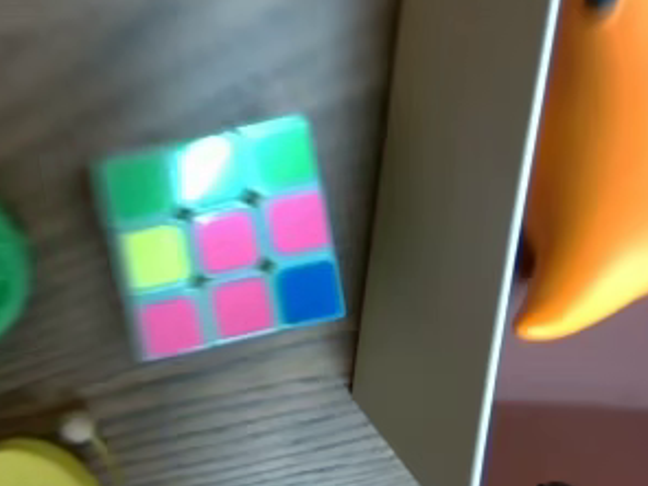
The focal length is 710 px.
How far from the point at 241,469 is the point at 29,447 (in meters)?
0.078

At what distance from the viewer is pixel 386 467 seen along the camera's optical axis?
274mm

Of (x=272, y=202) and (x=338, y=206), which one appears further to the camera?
(x=338, y=206)

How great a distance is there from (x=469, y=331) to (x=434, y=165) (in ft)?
0.171

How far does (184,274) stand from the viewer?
0.185 m

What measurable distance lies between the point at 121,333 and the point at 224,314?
0.066 m

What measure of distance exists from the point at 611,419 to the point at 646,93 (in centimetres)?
12.6

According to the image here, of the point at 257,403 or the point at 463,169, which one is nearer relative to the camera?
the point at 463,169

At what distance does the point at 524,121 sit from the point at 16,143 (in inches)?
5.98

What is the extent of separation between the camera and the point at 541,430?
0.855 ft

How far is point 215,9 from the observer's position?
0.754 ft

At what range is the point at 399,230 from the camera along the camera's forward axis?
0.759 ft

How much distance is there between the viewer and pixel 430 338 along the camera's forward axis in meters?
0.203

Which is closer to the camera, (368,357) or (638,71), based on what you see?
(638,71)

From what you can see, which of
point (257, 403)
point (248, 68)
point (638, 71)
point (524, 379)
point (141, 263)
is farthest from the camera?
point (524, 379)

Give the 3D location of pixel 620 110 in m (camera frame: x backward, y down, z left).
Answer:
(-0.217, -0.037, -0.080)

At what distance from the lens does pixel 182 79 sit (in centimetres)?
23.0

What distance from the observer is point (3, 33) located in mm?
213

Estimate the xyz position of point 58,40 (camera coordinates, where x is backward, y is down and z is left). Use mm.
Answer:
(-218, -65, 85)

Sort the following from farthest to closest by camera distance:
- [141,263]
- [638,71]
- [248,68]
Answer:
[248,68] > [638,71] > [141,263]

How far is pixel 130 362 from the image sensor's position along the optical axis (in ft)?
0.791

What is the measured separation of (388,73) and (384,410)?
0.111m

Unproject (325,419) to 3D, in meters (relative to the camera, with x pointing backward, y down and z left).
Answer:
(-0.264, 0.064, 0.000)
